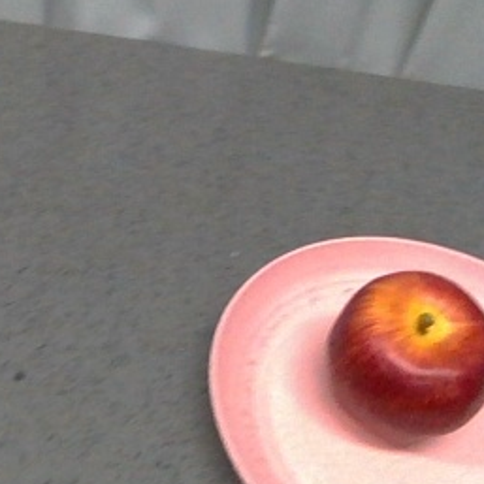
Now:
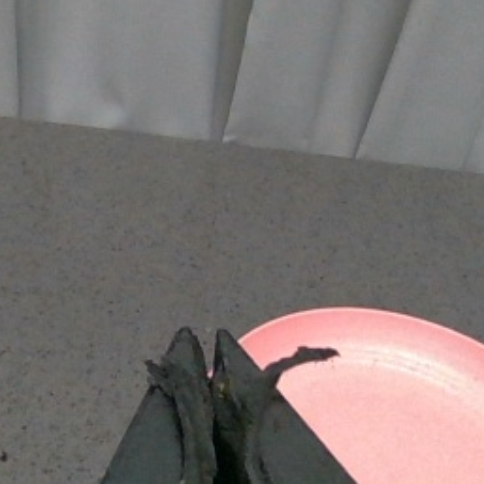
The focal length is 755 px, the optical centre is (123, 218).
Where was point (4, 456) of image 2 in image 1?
[19, 376]
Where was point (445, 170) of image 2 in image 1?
out of view
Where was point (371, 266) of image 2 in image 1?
[409, 193]
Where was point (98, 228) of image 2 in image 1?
[125, 145]
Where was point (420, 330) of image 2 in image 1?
[457, 263]
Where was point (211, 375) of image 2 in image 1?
on the gripper
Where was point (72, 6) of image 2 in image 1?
out of view
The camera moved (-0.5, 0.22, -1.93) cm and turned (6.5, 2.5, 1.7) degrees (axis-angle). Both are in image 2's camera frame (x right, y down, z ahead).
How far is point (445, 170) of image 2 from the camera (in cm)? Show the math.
Same point in image 1: out of view, so can't triangulate
Depth by eye ≈ 70.4 cm
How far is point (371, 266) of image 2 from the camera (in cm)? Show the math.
Same point in image 1: (409, 193)
Lens distortion: small
Without the rotation = (409, 193) rotated by (-6.5, -2.5, -1.7) degrees = (373, 271)
Shift in y = 271 − 266 = 5 px, too small to triangulate
Depth by eye ≈ 57.3 cm
